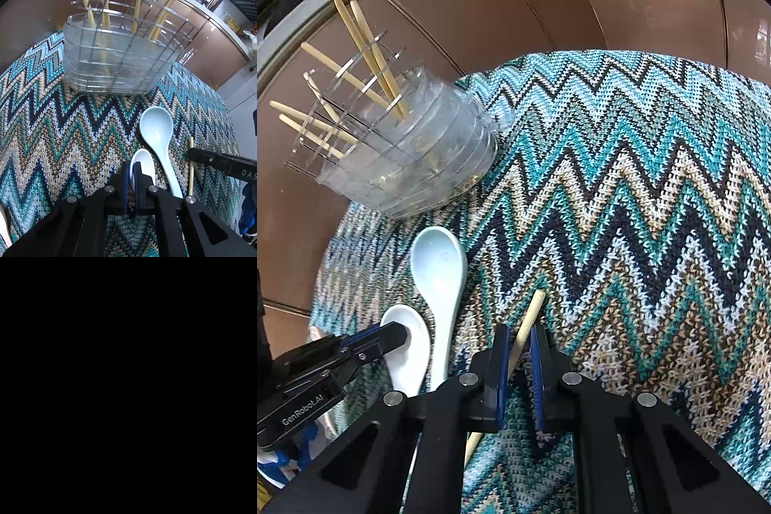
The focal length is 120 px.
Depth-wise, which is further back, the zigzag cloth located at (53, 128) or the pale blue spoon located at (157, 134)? pale blue spoon
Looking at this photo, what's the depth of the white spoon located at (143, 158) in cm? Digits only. 12.8
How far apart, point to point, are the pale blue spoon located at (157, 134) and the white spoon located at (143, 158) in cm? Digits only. 4.0
